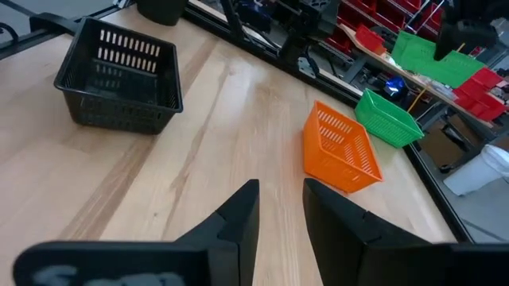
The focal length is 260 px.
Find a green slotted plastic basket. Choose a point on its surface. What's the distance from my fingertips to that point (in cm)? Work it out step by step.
Where the fingertips would meet: at (280, 189), depth ≈ 10.9 cm
Green slotted plastic basket: at (453, 70), depth ≈ 48.0 cm
Forward = object depth − fingertip depth = 48.0 − 10.9 = 37.1 cm
Right of the fingertips ≈ 36.2 cm
Down from the fingertips ≈ -15.9 cm
Straight-line distance = √(forward² + right² + down²) = √(37.1² + 36.2² + (-15.9)²) = 54.2 cm
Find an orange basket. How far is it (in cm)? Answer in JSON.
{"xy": [339, 160], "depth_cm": 35.2}
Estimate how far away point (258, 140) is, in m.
0.390
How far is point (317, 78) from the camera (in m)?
0.676
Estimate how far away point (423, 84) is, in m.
2.321
